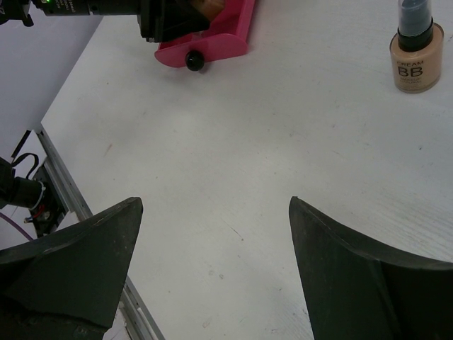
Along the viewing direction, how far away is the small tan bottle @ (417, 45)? About 21.4 centimetres.
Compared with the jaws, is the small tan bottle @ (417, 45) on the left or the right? Right.
